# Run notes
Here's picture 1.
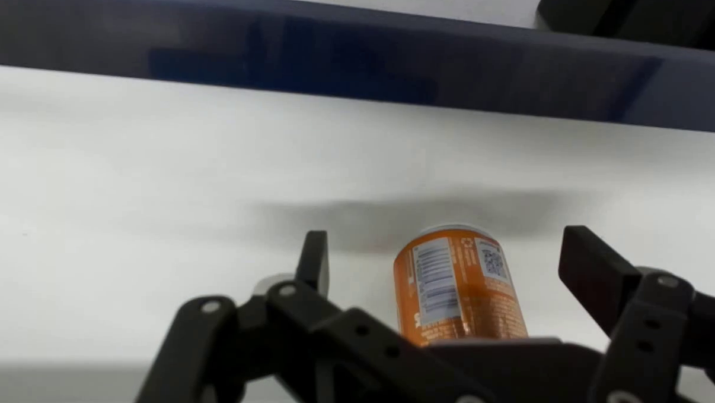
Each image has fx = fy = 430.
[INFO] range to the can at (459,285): 20.0 centimeters
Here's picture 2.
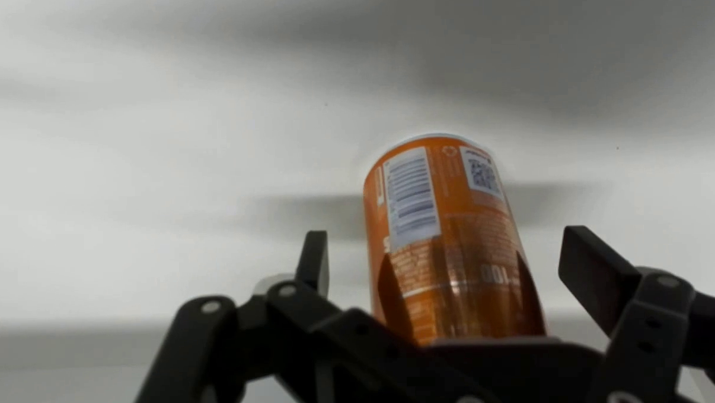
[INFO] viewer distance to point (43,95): 15.1 centimeters
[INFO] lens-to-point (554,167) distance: 19.6 centimeters
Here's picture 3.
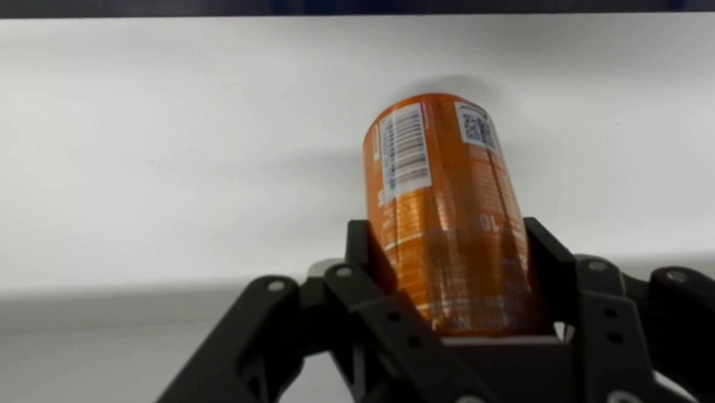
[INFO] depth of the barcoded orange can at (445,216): 13.4 centimeters
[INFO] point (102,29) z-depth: 19.5 centimeters
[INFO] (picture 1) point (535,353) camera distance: 9.2 centimeters
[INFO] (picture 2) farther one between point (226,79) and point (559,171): Point (559,171)
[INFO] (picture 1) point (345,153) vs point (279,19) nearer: Point (279,19)
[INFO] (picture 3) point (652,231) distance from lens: 34.8 centimeters
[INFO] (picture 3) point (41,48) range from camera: 19.8 centimeters
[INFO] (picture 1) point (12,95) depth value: 15.2 centimeters
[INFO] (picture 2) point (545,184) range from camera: 20.5 centimeters
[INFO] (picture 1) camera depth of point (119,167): 17.9 centimeters
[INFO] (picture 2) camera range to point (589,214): 22.3 centimeters
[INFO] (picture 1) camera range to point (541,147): 18.3 centimeters
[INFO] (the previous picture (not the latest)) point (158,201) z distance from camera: 19.5 centimeters
